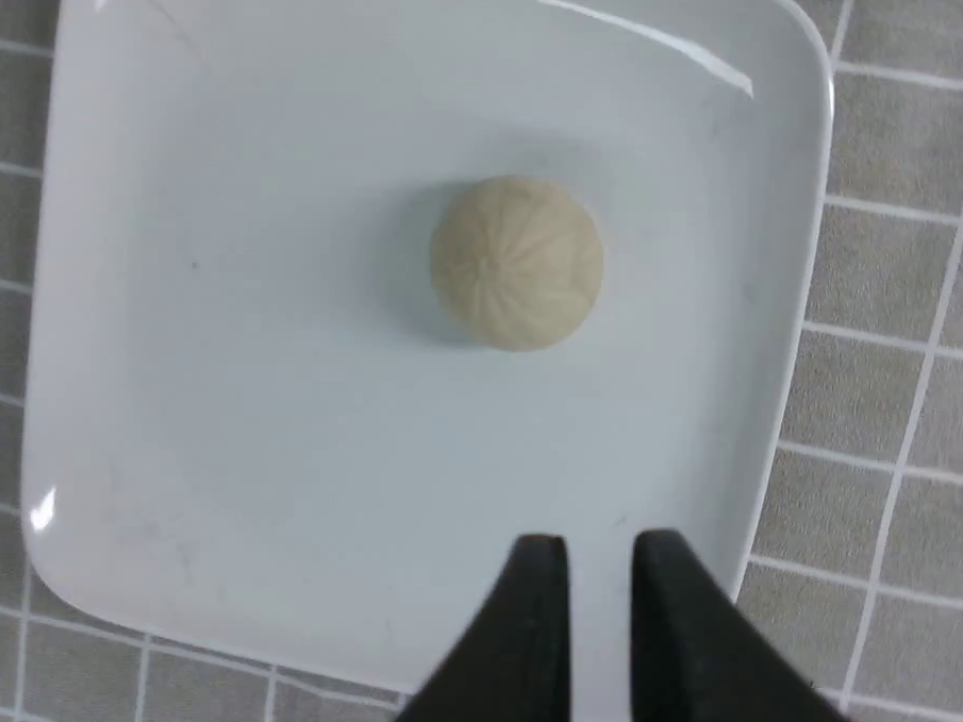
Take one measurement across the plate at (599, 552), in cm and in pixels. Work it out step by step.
Physical span ≈ 25.6 cm
Edge pixels: (31, 339), (797, 339)
Apparent span = 797 - 31 = 766 px
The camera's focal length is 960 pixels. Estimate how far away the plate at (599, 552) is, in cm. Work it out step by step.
Depth = focal length * physical span / apparent span = 960 * 25.6 / 766 = 32.1 cm
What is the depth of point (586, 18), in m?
0.293
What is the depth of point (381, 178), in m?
0.316
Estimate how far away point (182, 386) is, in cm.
33.6
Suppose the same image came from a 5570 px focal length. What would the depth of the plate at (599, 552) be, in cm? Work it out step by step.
Depth = focal length * physical span / apparent span = 5570 * 25.6 / 766 = 186.2 cm
